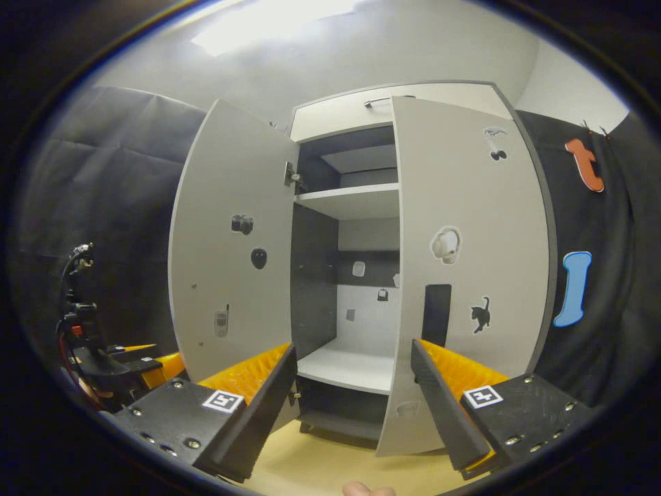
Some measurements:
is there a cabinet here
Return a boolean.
True
